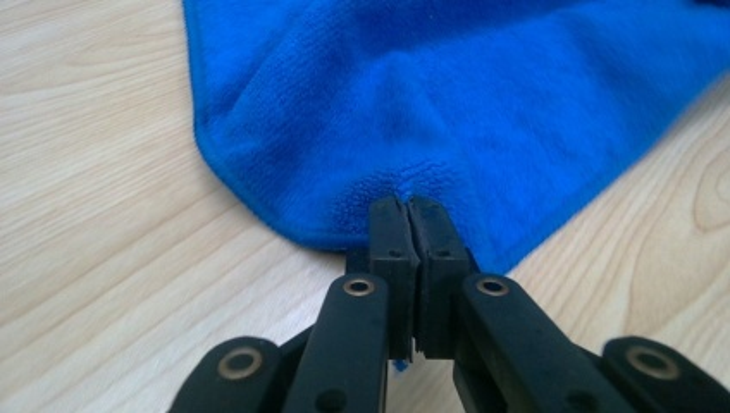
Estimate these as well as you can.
Of the two, the point at (491, 393) and the point at (219, 289), the farther is the point at (219, 289).
Between the point at (30, 224) and the point at (551, 57), the object deeper in the scene is the point at (551, 57).
The distance from the camera to the point at (620, 286) is 127 mm.
The camera is separated from the point at (229, 85) by 151 mm.
From the lens, the point at (71, 164) is about 143 mm away.
distance from the point at (71, 164) to the point at (491, 393) is roughly 164 mm
distance from the point at (229, 85) to the point at (219, 289) is roughly 82 mm
